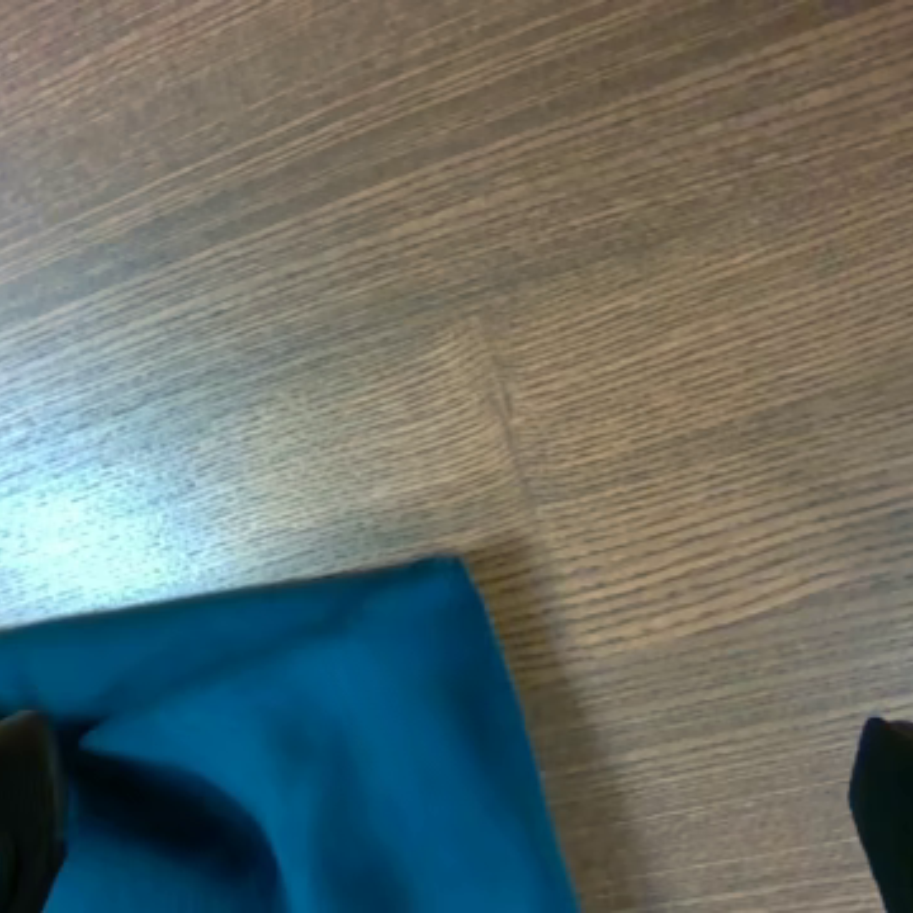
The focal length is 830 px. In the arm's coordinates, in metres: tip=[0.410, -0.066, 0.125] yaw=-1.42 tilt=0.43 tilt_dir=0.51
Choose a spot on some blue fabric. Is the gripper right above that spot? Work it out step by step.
Blue fabric: pixel (290, 724)
Going straight down, the gripper lands at: (555, 566)
Gap right in the picture ≈ -0.075 m
Gap up in the picture ≈ -0.047 m
Picture right, in the arm's axes = (cos(yaw), sin(yaw)) = (cos(-1.42), sin(-1.42)) = (0.150, -0.989)
Picture up, in the arm's axes = (-sin(yaw), cos(yaw)) = (0.989, 0.150)
Move = gap right × picture right + gap up × picture up = -0.075 × (0.150, -0.989) + (-0.047) × (0.989, 0.150) = (-0.058, 0.067) m
New position = tip + move = (0.410, -0.066) + (-0.058, 0.067) = (0.352, 0.001) m
Length of the move = √((-0.058)² + 0.067²) = 0.089 m
Lined up (within 0.02 m)? 0.089 ≥ 0.02, so no
